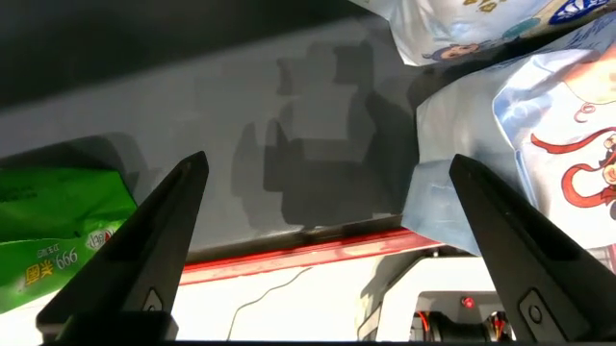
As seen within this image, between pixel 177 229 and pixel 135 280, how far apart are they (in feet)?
0.091

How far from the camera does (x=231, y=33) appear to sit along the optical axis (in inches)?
8.79

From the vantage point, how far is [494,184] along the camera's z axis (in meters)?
0.099

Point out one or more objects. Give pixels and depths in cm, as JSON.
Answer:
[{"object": "green pack", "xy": [48, 231], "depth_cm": 15.8}]

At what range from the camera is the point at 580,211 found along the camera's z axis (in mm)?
92

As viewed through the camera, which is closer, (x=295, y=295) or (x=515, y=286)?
(x=515, y=286)

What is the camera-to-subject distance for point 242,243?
0.209 meters

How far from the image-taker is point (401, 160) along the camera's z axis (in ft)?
0.664

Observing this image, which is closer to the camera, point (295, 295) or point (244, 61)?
point (244, 61)

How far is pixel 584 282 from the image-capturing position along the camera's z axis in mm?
69

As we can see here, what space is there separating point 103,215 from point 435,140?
19.8 centimetres

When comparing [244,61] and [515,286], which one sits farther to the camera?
[244,61]

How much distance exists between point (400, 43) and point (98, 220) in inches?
8.53

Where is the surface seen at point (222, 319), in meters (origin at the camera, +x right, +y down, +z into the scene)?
(-0.306, 0.518, 1.152)

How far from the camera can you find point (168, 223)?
9.5 cm

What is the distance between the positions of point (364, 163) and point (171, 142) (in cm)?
13.3

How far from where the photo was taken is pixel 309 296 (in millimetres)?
1117

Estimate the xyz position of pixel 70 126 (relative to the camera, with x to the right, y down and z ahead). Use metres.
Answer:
(-0.174, -0.037, 0.234)
